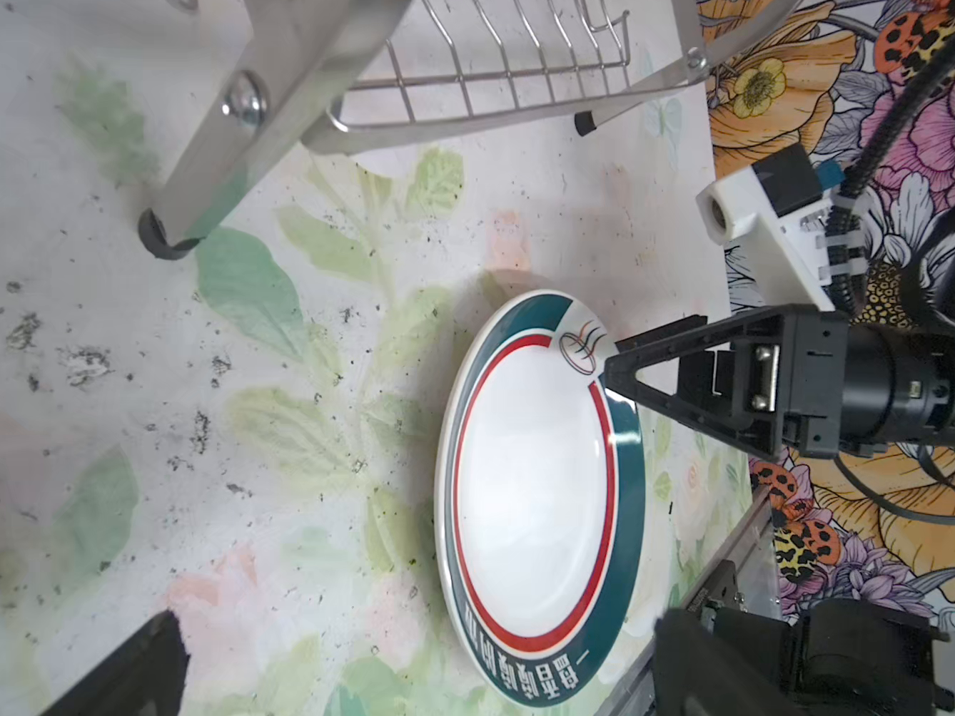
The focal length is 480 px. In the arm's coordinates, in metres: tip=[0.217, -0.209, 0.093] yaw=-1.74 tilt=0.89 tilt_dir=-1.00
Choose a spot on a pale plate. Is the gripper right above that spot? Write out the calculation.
Pale plate: pixel (542, 456)
Spot straight below the gripper: (243, 548)
Offset right in the image: about 0.174 m
Offset up in the image: about 0.019 m
Image right, in the arm's axes = (cos(yaw), sin(yaw)) = (cos(-1.74), sin(-1.74)) = (-0.168, -0.986)
Image up, in the arm's axes = (-sin(yaw), cos(yaw)) = (0.986, -0.168)
Move = offset right * image right + offset up * image up = 0.174 * (-0.168, -0.986) + 0.019 * (0.986, -0.168) = (-0.010, -0.175) m
New position = tip + move = (0.217, -0.209) + (-0.010, -0.175) = (0.207, -0.384) m
Distance to move = sqrt((-0.010)^2 + (-0.175)^2) = 0.175 m
Lined up (within 0.02 m)? 0.175 >= 0.02, so no
